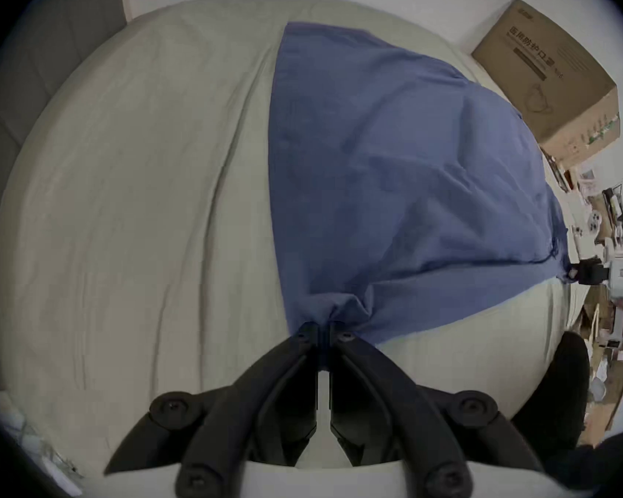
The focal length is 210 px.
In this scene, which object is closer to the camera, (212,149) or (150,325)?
(150,325)

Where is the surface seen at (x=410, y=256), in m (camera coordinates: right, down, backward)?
(0.079, 0.007, -0.155)

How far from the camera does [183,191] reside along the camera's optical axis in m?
0.128

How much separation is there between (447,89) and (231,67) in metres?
0.298

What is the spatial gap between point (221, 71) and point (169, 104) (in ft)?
0.229

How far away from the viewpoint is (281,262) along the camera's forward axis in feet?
0.463

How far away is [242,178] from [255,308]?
0.090 metres

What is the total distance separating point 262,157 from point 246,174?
0.064 ft

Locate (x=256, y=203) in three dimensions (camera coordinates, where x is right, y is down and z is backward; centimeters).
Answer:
(-3.8, -3.1, -13.9)

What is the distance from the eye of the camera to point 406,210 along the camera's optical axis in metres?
0.163

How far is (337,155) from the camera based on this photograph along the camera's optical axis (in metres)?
0.166

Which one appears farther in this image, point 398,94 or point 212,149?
point 398,94

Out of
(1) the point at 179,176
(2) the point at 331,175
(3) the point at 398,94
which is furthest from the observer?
(3) the point at 398,94

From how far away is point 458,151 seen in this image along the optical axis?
0.598ft

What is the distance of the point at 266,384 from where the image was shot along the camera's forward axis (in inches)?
2.42

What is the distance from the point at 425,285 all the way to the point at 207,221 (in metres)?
0.168

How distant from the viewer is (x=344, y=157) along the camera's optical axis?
16.6cm

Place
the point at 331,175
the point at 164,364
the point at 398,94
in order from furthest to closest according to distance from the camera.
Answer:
the point at 398,94
the point at 331,175
the point at 164,364

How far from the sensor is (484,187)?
0.559 ft

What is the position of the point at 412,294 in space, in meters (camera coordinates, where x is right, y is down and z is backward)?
(0.079, 0.037, -0.150)

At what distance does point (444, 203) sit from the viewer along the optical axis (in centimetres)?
16.2

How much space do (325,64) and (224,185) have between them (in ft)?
0.680
